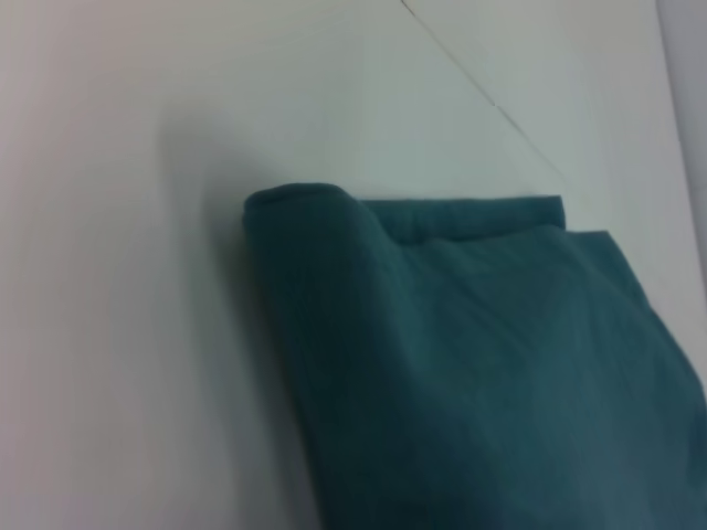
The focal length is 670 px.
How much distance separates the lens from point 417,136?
0.976 ft

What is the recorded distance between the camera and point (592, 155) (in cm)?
51.0

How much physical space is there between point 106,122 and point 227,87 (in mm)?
48

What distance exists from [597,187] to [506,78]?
14.5cm

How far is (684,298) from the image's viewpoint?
0.646m

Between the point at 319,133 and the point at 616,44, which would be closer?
the point at 319,133

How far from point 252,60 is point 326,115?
3.7cm

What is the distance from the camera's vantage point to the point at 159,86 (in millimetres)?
186

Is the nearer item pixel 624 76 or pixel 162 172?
pixel 162 172

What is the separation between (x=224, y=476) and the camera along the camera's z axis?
173 mm

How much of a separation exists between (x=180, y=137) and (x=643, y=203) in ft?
1.711

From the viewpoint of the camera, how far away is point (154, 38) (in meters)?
0.188

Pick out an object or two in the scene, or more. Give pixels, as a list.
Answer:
- shirt (475, 366)

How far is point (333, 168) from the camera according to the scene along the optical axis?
9.51 inches

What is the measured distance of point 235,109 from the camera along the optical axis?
0.682ft

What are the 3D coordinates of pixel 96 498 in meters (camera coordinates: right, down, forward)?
(-0.053, 0.049, 0.145)

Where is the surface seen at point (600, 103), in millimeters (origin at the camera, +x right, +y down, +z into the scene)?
(210, -138, 563)

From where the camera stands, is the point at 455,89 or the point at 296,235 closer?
the point at 296,235
